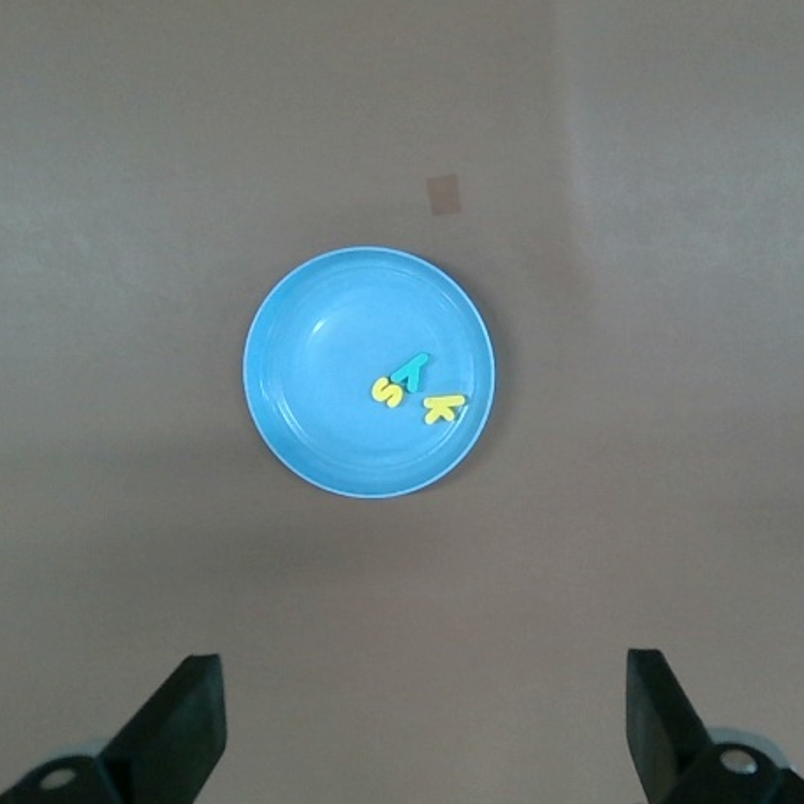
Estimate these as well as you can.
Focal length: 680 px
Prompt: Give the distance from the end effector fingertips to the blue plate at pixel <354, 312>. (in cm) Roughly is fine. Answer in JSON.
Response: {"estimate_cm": 41}

